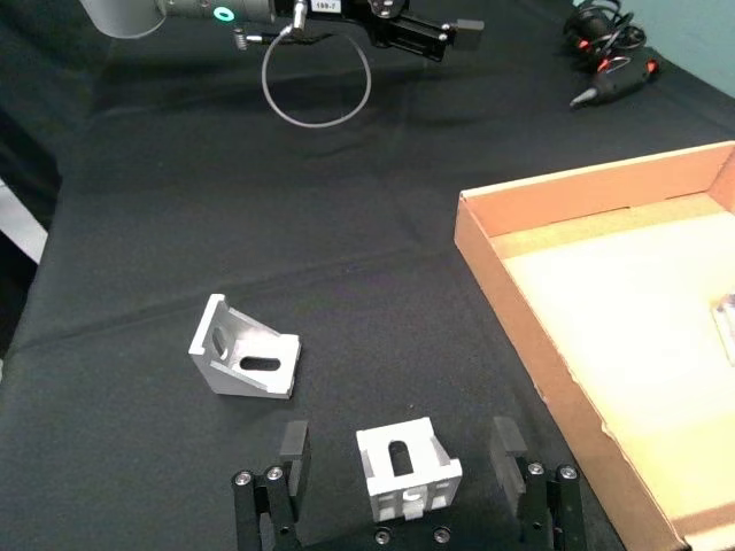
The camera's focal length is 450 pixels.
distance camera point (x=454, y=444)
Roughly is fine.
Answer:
I'd estimate 0.21 m.
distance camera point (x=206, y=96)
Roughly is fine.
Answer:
I'd estimate 0.45 m.
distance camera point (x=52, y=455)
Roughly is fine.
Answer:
I'd estimate 0.22 m.
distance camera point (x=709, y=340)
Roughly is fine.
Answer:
I'd estimate 0.25 m.
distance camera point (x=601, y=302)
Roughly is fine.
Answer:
I'd estimate 0.26 m.
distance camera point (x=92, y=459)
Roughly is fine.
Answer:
I'd estimate 0.21 m.
